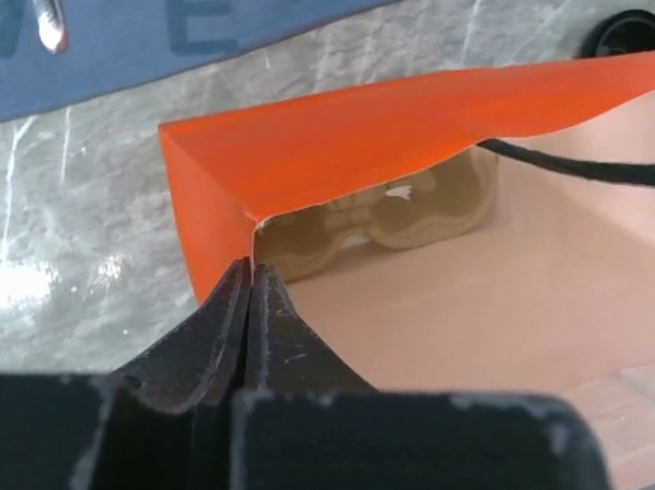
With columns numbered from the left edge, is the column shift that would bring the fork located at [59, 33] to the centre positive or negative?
positive
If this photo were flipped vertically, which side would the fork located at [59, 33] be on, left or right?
left
